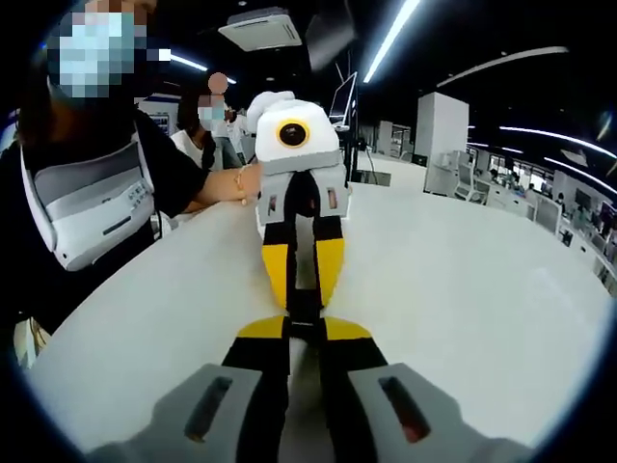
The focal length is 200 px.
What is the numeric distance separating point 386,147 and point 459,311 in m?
5.53

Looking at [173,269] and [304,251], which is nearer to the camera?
[173,269]

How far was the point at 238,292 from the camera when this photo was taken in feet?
0.53

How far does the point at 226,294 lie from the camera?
0.16 meters

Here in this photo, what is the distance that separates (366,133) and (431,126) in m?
1.78

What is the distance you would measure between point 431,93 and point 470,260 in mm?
5057

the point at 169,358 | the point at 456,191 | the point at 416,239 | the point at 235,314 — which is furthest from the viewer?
the point at 456,191

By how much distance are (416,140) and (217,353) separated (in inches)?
218.99

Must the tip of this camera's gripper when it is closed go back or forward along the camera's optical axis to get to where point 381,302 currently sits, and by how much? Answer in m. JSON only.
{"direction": "forward", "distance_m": 0.031}

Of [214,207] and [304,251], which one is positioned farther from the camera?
[214,207]

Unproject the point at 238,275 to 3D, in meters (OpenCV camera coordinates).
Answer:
(-0.065, 0.044, 0.185)

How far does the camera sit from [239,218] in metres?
0.31

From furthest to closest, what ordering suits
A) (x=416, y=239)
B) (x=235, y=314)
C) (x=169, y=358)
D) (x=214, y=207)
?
(x=214, y=207) > (x=416, y=239) > (x=235, y=314) > (x=169, y=358)

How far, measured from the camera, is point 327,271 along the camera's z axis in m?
0.15

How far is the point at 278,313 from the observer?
0.478ft

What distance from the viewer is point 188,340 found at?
109 mm

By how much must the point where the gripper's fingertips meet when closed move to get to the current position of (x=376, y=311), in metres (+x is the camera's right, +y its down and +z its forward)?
(0.045, 0.011, 0.023)

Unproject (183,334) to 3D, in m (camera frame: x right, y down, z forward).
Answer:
(-0.088, 0.075, 0.113)

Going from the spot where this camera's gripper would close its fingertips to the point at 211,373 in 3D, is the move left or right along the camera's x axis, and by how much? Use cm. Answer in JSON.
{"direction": "left", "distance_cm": 4.6}

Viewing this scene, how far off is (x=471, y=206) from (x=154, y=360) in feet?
2.65

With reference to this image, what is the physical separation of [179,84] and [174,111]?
0.65m

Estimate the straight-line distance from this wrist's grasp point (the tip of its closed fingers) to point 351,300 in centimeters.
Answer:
4.3

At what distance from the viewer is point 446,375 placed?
0.280 feet

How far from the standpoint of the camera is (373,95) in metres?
4.31

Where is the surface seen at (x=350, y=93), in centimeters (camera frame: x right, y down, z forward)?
(16.8, -53.1, 65.6)

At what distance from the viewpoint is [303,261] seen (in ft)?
0.70

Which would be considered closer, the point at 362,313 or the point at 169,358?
the point at 169,358
